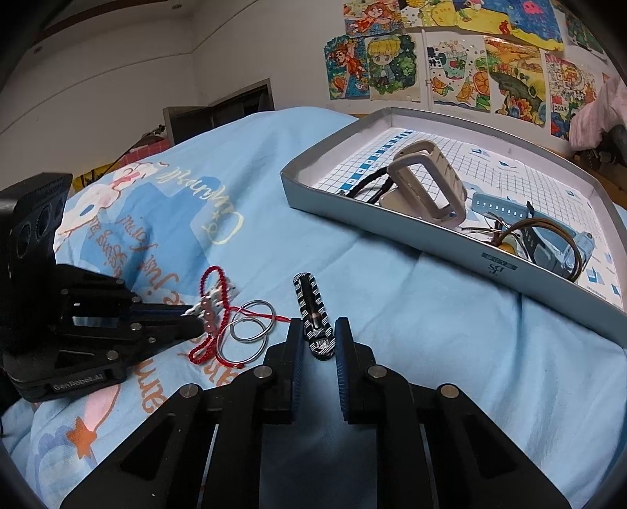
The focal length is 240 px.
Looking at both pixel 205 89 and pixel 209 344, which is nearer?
pixel 209 344

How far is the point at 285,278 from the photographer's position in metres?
0.148

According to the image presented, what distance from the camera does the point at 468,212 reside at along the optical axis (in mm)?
165

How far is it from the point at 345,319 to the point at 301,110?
1.149 feet

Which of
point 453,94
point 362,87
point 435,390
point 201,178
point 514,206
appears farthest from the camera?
point 362,87

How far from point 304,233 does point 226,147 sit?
20.1 cm

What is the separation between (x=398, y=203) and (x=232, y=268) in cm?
12.4

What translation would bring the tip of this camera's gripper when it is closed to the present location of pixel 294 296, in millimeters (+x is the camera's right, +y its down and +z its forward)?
(-13, -19, 5)

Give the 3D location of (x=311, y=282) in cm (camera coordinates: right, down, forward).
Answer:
(-0.2, 1.1, 14.0)

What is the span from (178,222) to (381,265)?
0.602 ft

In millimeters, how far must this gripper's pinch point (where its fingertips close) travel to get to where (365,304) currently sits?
30

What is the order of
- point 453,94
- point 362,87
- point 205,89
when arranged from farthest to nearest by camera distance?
point 205,89, point 362,87, point 453,94

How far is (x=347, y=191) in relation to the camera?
215mm

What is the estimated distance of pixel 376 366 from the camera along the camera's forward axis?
0.259 feet

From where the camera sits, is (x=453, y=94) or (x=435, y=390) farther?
(x=453, y=94)

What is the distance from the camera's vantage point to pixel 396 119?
30.3 cm

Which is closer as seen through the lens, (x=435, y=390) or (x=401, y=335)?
(x=435, y=390)

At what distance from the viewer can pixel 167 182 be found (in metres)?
0.241

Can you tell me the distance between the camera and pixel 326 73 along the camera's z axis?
97.9cm

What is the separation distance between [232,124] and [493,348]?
1.738 ft

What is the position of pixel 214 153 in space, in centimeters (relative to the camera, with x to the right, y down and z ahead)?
(-13.5, -14.9, 27.8)

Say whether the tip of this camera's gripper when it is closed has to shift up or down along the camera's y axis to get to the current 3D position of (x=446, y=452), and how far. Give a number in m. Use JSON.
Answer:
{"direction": "down", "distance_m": 0.017}

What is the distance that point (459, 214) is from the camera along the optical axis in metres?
0.136

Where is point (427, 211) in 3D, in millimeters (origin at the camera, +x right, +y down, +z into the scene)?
(79, -37, 154)

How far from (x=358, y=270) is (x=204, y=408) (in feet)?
0.385

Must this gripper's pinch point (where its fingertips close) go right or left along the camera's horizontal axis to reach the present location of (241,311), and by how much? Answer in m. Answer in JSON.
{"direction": "left", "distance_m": 0.043}

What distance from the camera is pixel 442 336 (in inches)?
3.99
